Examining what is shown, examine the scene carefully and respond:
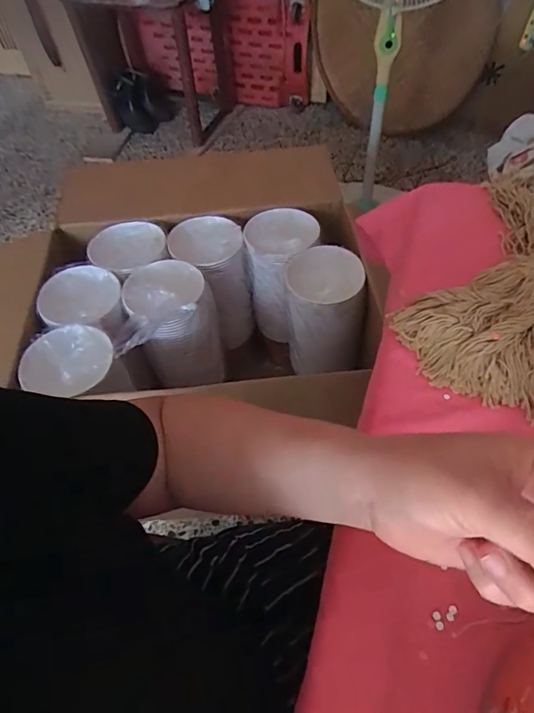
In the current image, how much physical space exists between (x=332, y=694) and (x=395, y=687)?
40 mm

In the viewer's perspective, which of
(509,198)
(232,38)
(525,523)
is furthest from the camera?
(232,38)

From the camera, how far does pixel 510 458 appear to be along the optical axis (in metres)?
0.192

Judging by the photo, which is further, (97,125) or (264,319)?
(97,125)

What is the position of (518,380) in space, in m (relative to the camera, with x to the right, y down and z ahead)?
(0.213, 0.020, 0.379)

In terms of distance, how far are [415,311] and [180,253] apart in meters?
0.722

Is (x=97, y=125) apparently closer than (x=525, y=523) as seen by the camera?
No

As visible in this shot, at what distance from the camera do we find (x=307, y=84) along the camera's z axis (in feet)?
7.506

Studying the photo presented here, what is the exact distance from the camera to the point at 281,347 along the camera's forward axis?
1.249 meters

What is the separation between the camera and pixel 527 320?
0.392 m

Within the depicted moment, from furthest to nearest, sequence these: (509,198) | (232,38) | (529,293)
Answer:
(232,38), (509,198), (529,293)

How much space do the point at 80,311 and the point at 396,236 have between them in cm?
61.5

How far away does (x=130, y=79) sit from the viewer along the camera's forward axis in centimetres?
232.0

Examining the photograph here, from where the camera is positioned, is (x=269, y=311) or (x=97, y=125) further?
(x=97, y=125)

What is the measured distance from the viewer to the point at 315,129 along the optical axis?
89.95 inches

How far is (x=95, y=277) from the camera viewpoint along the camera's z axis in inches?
38.85

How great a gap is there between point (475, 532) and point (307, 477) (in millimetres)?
93

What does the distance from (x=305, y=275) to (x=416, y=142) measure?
148.5 cm

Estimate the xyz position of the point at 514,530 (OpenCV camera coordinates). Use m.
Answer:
(0.091, 0.064, 0.163)

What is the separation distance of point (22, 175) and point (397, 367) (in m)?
2.146

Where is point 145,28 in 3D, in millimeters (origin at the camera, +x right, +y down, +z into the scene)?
(-532, -1446, 2091)

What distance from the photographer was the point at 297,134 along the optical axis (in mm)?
2210

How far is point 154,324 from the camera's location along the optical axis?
2.853ft
